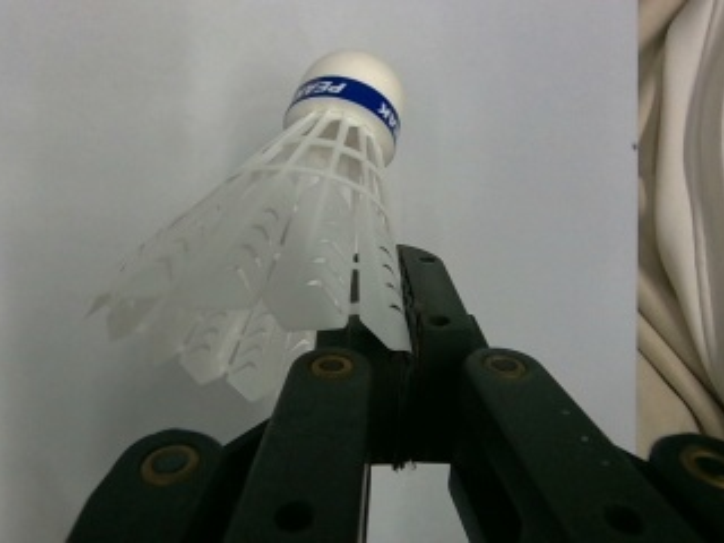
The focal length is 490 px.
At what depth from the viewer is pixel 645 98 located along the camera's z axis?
0.242 m

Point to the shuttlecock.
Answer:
(299, 243)

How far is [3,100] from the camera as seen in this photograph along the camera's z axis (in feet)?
0.502

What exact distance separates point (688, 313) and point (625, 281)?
7.5 centimetres

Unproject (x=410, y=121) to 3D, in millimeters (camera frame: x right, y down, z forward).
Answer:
(17, -54, 176)

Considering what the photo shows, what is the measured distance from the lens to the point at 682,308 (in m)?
0.243

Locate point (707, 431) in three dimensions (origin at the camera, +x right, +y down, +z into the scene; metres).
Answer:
(0.179, 0.083, 0.259)

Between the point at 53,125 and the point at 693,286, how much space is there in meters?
0.274

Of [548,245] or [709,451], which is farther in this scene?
[548,245]

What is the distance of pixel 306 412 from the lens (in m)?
0.064

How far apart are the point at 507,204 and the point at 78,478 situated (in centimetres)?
17.6

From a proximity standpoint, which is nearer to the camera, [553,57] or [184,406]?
[184,406]

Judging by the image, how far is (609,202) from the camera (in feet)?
0.622

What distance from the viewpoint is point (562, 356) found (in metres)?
0.187

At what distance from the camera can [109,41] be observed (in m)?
0.158

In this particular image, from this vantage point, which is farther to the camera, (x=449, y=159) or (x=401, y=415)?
(x=449, y=159)

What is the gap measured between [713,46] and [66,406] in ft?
1.017

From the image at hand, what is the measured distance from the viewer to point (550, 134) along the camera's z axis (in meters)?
0.185
